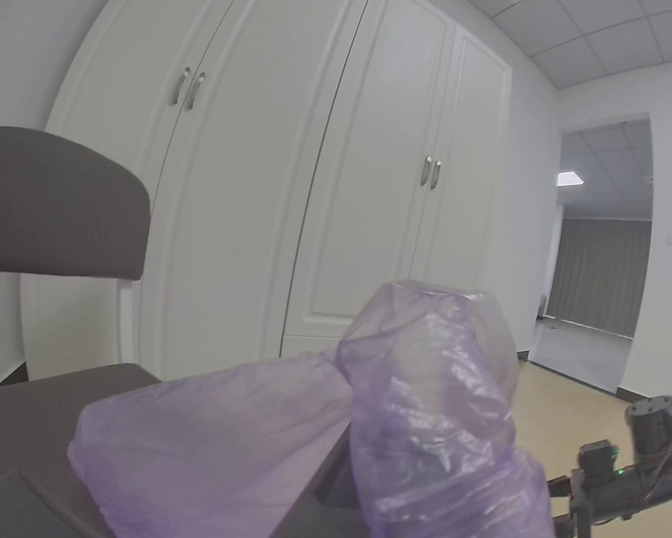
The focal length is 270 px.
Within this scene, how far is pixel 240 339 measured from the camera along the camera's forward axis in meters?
0.749

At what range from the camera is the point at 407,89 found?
31.60 inches

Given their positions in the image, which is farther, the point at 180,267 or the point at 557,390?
the point at 557,390

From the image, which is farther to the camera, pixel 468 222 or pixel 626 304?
pixel 626 304

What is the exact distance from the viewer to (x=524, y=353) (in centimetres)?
215.7

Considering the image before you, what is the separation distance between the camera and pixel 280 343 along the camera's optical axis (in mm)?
789

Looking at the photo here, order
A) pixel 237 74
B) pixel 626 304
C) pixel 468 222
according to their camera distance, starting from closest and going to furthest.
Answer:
pixel 237 74 → pixel 468 222 → pixel 626 304

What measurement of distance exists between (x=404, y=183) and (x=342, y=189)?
22.3 centimetres

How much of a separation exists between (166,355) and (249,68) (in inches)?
32.10

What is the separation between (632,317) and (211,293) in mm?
6993

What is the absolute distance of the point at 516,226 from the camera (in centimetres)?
185.8

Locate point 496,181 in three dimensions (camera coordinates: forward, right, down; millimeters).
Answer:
(984, 674, -379)

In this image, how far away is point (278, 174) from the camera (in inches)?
28.42

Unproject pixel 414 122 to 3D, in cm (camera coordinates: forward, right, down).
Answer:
(83.2, 25.6, -51.1)

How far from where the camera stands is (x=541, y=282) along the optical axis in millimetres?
2091

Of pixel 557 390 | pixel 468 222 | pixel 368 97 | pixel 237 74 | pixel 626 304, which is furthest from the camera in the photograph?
pixel 626 304

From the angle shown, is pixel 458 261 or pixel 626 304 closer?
pixel 458 261

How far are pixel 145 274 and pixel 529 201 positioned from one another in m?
2.542

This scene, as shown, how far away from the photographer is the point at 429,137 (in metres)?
0.859

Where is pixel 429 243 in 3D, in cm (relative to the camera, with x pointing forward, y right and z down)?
(92.3, 33.0, -9.4)

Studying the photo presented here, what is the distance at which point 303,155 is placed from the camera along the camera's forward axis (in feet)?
2.409

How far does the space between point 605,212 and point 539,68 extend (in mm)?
4705

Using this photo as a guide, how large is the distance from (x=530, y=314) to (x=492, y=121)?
1970mm
